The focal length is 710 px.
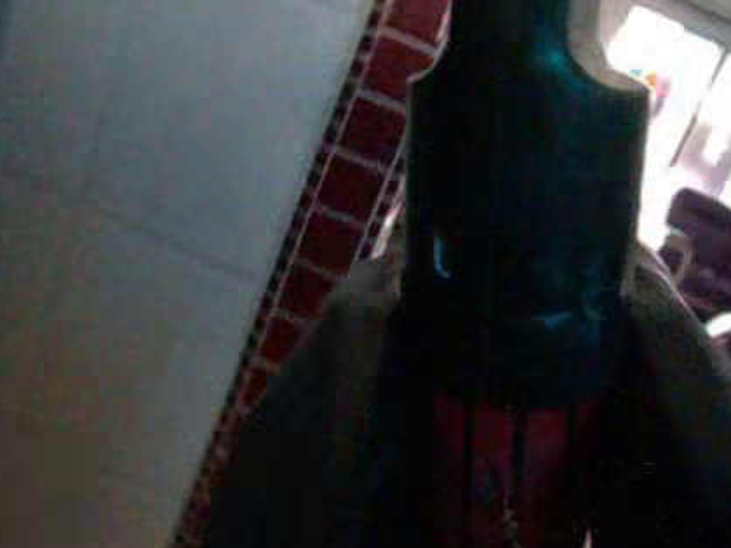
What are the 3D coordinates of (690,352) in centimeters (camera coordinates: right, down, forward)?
(2.9, 0.7, 6.0)

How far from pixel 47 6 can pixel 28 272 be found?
0.722 ft

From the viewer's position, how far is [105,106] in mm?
568

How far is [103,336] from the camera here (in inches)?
24.93

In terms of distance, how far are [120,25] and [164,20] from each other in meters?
0.035

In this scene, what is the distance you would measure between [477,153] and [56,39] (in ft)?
1.910

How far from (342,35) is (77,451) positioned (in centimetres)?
44.4

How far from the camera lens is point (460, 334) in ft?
0.214

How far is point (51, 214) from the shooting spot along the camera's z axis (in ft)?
1.990

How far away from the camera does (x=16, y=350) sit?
25.82 inches

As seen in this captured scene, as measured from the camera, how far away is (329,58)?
0.518 m

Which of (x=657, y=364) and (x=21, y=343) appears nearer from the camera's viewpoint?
(x=657, y=364)

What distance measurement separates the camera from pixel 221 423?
633 millimetres

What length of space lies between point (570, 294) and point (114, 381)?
25.00 inches

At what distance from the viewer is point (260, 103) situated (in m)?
0.540

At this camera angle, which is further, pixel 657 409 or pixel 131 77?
pixel 131 77

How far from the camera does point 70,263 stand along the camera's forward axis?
2.026ft

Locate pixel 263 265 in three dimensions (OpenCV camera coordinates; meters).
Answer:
(-0.081, -0.008, 0.579)

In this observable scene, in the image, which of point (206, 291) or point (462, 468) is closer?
point (462, 468)

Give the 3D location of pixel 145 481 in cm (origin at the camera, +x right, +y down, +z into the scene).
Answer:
(-19.7, 18.6, 67.2)

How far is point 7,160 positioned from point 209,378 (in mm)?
241
